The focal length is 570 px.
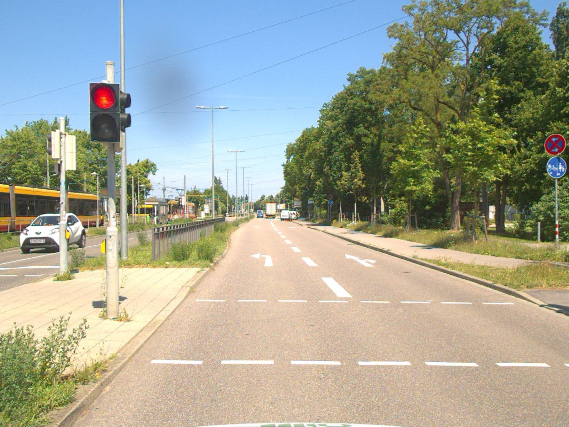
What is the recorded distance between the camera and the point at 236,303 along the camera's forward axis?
957 cm

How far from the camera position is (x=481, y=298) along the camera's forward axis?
10326 mm

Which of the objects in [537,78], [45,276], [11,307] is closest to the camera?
[11,307]

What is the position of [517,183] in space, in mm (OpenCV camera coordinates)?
(13191, -1634, 32650)

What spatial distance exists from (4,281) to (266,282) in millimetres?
6177

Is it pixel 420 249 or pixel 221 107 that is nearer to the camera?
pixel 420 249

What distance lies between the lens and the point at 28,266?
1689 centimetres

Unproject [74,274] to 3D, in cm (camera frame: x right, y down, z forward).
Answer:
(-503, 138, 1368)

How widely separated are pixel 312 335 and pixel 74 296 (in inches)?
179

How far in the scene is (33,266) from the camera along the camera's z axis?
1679cm

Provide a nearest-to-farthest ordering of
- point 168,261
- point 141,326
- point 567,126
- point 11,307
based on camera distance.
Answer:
point 141,326, point 11,307, point 168,261, point 567,126

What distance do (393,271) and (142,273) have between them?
20.6ft

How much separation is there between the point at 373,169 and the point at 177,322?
34737 mm

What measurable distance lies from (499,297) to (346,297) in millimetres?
2831

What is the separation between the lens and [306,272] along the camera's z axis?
14.4 meters

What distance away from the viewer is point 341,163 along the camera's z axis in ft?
195

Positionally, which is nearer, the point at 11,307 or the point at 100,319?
the point at 100,319

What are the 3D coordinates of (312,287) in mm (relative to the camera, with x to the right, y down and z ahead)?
(570, 1416, 11569)

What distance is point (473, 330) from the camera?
24.8 ft

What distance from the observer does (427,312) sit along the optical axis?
892 cm

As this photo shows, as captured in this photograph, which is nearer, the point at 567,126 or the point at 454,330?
the point at 454,330

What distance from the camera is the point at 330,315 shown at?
848 centimetres

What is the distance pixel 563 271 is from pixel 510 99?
29.9m
